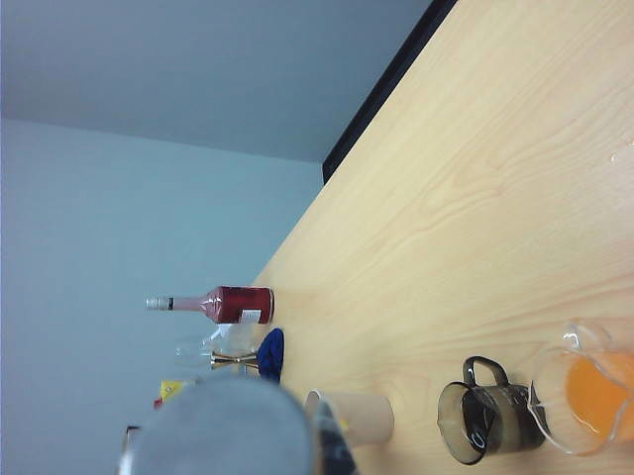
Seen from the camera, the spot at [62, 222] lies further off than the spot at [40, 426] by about 35 cm.
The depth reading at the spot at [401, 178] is 58 cm.
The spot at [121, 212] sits 211 cm from the camera.
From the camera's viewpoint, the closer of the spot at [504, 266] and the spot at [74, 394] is the spot at [504, 266].
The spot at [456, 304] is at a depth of 46 cm.
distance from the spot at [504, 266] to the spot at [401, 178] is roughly 21 cm
